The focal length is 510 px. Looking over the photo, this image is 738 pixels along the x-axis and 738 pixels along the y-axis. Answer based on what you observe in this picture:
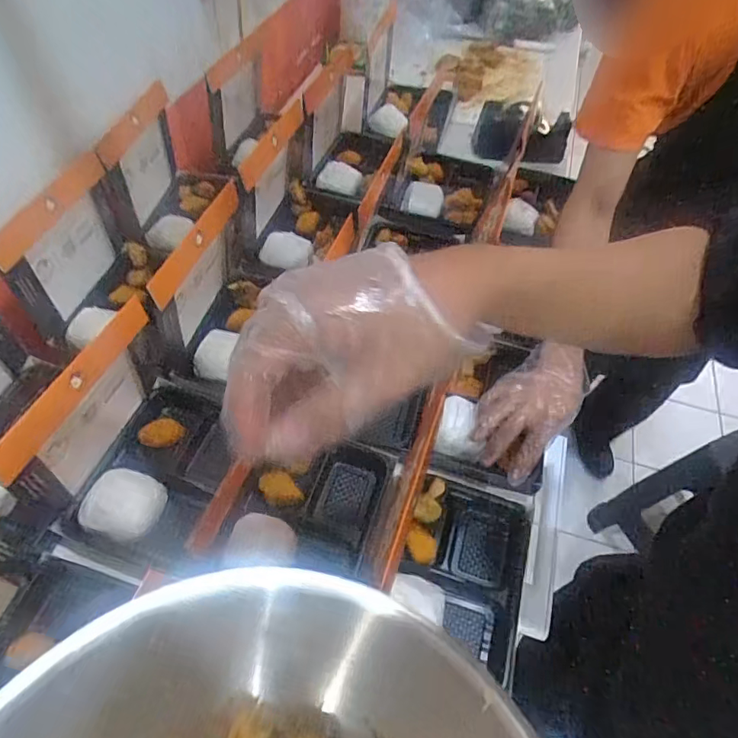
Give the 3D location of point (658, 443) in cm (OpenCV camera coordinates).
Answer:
(94.2, 24.2, 166.5)

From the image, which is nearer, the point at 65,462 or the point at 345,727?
the point at 345,727

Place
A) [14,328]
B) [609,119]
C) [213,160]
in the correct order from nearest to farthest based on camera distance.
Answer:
1. [14,328]
2. [609,119]
3. [213,160]

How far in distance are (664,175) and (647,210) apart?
0.137ft

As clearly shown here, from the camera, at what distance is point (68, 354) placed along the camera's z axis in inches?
29.15

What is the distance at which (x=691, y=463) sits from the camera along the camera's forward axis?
125.0cm

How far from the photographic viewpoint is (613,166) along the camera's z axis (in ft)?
2.687

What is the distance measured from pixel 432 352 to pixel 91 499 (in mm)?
498

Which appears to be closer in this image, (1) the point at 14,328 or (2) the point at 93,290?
(1) the point at 14,328

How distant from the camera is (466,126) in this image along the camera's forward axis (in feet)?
4.070

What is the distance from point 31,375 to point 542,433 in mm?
688

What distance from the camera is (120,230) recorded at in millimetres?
787

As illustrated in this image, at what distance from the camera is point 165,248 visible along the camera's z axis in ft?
2.895

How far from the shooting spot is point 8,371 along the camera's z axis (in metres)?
0.668

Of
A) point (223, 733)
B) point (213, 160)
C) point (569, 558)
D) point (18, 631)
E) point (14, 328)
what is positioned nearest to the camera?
point (223, 733)

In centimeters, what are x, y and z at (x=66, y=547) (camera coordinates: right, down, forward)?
(-33.7, 20.0, 57.1)

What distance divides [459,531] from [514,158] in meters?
0.968

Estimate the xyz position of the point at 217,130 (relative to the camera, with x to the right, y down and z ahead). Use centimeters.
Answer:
(-29.0, -45.7, 98.0)

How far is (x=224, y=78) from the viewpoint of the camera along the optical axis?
94.0cm

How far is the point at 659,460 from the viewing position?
1.683 meters

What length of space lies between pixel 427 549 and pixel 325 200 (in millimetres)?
674

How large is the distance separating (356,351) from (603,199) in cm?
80.7

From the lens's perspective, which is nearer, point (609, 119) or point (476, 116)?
point (609, 119)
